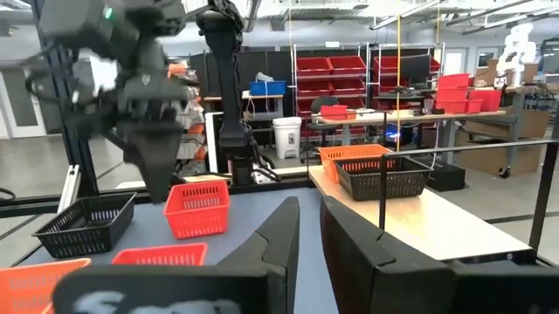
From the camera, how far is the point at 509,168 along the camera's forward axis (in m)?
2.77

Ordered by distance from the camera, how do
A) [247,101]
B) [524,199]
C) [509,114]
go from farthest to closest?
[247,101], [509,114], [524,199]

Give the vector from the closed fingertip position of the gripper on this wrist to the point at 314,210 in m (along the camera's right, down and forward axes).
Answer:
(0.059, 0.087, 0.458)

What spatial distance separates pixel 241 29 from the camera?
1.998 feet

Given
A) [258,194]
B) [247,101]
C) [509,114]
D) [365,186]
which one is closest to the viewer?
[365,186]

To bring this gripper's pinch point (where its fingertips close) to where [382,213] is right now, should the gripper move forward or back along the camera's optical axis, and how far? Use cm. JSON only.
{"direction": "forward", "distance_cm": 20.3}

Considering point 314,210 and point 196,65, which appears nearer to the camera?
point 314,210

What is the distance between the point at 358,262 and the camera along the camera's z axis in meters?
0.07

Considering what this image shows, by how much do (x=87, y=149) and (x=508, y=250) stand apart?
2.497 feet

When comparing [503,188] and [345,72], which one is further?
[345,72]

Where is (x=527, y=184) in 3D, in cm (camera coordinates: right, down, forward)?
(231.0, 24.7, 261.5)

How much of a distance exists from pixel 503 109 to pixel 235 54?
118.58 inches

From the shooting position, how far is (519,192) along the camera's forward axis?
8.051 ft

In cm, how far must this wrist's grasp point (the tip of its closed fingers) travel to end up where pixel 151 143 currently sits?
24.6

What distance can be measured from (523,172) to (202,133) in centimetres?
323.5

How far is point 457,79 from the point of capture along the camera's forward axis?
2429mm

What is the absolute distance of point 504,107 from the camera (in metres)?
2.69

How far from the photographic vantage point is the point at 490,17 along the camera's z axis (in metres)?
4.27

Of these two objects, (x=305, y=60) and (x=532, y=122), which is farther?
(x=305, y=60)

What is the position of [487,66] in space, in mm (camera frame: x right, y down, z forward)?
(2186, -963, 2943)

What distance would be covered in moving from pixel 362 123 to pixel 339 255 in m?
2.38

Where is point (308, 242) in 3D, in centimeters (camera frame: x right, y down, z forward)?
(4.6, 13.6, 45.6)

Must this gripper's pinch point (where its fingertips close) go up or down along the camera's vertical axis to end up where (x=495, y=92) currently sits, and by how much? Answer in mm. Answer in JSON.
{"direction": "up", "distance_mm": 612}

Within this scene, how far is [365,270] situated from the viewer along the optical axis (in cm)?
6.2

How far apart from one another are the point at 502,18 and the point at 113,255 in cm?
575.4

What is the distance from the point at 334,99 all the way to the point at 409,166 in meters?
2.81

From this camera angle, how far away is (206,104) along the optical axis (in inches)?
140.84
